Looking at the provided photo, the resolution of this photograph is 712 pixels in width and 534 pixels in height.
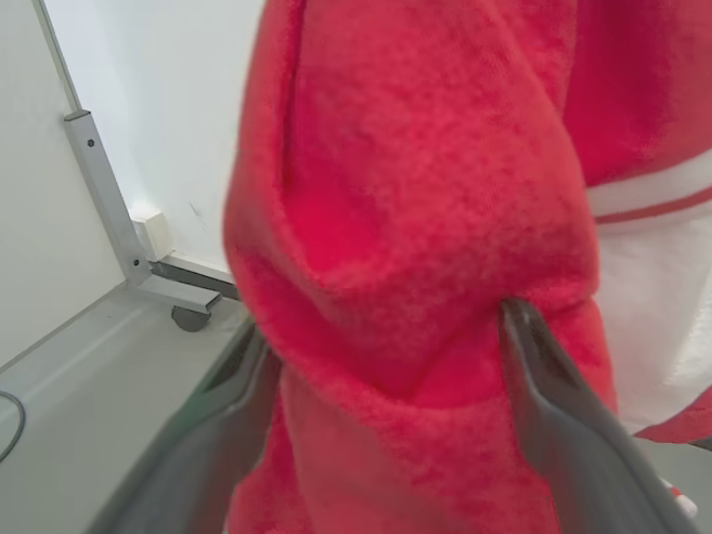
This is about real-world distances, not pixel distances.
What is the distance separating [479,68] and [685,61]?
0.05 meters

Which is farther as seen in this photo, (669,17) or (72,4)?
(72,4)

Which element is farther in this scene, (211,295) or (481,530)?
(211,295)

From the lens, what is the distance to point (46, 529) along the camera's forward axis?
2.294ft

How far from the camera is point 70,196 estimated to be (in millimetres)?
902

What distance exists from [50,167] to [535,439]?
0.95 meters

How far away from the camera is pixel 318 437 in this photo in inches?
4.75

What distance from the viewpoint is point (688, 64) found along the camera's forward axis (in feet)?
0.36

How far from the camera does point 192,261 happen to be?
41.98 inches

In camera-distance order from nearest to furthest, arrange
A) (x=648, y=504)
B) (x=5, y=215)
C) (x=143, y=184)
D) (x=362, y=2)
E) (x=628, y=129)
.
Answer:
(x=648, y=504)
(x=362, y=2)
(x=628, y=129)
(x=5, y=215)
(x=143, y=184)

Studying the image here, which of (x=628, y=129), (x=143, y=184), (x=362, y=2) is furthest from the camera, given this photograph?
(x=143, y=184)

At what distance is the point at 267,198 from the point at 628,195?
0.309 ft

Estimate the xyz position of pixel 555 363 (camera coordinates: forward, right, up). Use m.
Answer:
(0.089, 0.035, -0.017)

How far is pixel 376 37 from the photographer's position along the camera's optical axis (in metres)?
0.10

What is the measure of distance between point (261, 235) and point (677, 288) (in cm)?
12.8

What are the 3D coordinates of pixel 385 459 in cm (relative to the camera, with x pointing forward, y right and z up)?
(11.0, 0.6, -4.1)

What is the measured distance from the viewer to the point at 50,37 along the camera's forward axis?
844mm

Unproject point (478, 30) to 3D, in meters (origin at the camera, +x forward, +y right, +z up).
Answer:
(0.094, 0.022, 0.042)

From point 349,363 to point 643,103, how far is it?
3.54 inches

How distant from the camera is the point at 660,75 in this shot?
114mm

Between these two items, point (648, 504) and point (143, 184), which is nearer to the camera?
point (648, 504)

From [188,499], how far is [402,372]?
4.9 centimetres

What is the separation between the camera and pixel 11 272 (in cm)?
84.9
